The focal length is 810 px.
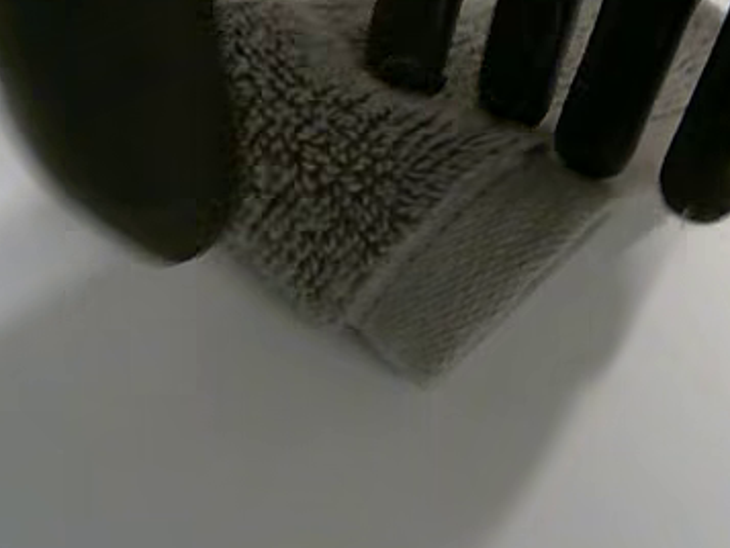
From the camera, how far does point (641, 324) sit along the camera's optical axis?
17.3 centimetres

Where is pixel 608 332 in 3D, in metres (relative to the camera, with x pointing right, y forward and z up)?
(0.052, 0.168, -0.012)

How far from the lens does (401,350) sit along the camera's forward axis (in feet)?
0.478

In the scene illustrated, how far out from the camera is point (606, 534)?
0.147m

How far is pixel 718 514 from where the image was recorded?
0.158 m

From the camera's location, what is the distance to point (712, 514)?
15.7 centimetres

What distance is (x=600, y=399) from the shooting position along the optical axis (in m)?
0.160

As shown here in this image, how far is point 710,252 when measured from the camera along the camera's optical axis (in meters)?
0.193

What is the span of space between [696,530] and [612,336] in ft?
0.136

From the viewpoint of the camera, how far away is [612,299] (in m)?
0.173

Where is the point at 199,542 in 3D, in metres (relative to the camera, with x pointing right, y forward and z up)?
(-0.024, 0.126, -0.040)

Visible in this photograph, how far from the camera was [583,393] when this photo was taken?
15.9 cm

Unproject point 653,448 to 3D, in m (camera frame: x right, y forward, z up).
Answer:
(0.058, 0.159, -0.035)
